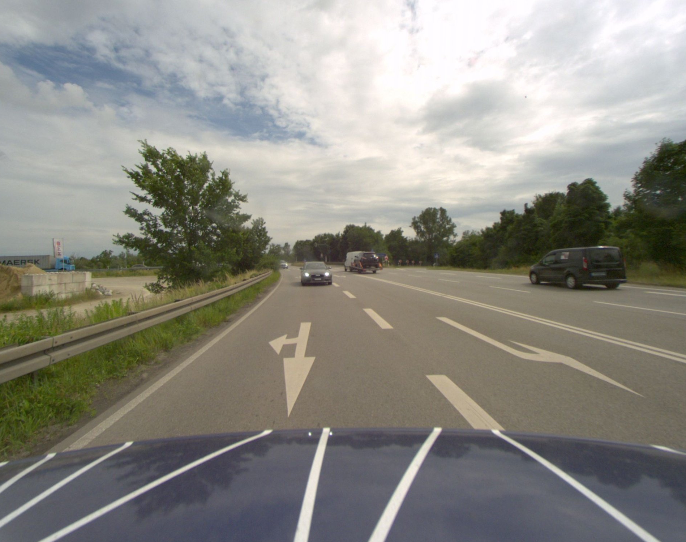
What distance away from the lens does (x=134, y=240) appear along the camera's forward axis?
50.6ft

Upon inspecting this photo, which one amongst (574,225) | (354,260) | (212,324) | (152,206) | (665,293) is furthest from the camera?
(354,260)

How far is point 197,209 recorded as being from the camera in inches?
622

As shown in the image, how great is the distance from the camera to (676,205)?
19587 millimetres

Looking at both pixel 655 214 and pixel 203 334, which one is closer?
pixel 203 334

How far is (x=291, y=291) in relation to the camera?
17.3m

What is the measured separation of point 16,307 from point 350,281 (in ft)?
75.7

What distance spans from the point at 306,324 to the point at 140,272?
240ft

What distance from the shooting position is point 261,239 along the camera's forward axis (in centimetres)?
5521

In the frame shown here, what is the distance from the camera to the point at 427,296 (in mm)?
14020

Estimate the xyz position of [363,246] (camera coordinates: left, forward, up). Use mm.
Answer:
(-3935, 66757, 5000)

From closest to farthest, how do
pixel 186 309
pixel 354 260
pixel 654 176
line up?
1. pixel 186 309
2. pixel 654 176
3. pixel 354 260

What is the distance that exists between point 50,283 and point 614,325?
33488mm

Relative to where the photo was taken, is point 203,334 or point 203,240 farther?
point 203,240

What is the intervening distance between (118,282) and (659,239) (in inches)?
2326

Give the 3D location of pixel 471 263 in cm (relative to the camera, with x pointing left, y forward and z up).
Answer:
(-2114, 5594, 122)

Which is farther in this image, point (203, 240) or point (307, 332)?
point (203, 240)

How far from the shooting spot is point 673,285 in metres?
16.1

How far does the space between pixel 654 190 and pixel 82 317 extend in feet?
95.6

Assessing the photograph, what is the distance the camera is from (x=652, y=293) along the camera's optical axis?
13.4 meters

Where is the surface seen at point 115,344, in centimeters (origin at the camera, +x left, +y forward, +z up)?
(328, 457, -105)

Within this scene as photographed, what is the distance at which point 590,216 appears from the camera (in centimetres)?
2894

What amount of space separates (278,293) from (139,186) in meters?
8.52
